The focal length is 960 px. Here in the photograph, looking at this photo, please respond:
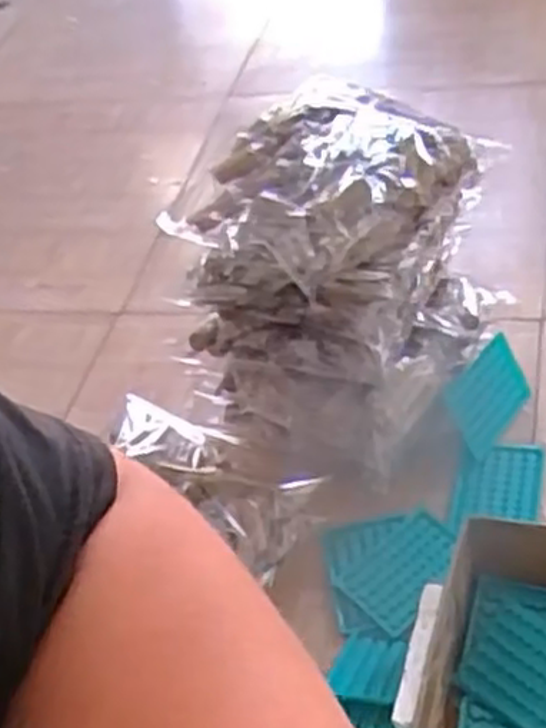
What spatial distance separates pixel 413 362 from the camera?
1013 mm

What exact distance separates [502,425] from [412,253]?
0.976ft

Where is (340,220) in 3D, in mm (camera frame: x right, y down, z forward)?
(64, -133, 894)

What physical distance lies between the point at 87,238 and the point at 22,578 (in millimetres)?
1240

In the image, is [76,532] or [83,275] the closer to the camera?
[76,532]

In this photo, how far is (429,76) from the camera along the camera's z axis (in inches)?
70.92

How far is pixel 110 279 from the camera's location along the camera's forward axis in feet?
4.66

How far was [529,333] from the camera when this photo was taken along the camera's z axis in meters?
1.23

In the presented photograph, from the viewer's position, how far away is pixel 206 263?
995 mm

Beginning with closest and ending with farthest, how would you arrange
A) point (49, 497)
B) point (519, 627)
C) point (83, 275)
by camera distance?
point (49, 497)
point (519, 627)
point (83, 275)

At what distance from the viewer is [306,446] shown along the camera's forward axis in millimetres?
1070

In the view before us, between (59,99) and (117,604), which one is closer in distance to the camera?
(117,604)

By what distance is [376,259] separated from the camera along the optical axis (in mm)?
937

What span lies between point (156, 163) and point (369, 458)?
80.0 centimetres

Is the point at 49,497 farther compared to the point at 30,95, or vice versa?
the point at 30,95

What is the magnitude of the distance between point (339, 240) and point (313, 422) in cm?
23.2

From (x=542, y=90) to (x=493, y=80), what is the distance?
0.09 m

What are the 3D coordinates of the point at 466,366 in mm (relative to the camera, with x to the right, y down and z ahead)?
(227, 3, 1108)

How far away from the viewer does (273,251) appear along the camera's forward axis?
91.5 centimetres

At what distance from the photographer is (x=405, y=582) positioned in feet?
3.31

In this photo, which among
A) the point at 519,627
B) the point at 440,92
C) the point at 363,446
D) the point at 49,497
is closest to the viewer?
the point at 49,497

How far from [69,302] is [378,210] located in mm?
662

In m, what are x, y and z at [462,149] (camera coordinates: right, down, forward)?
(0.191, -0.216, 0.963)
